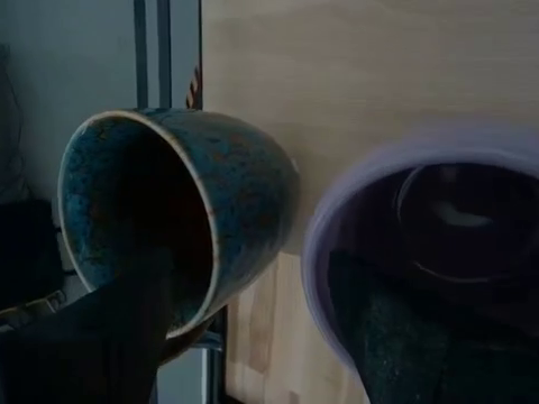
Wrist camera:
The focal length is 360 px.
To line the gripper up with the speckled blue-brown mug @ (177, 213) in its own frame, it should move 4 cm left and 2 cm down.
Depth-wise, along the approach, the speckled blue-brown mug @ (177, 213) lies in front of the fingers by 10 cm.
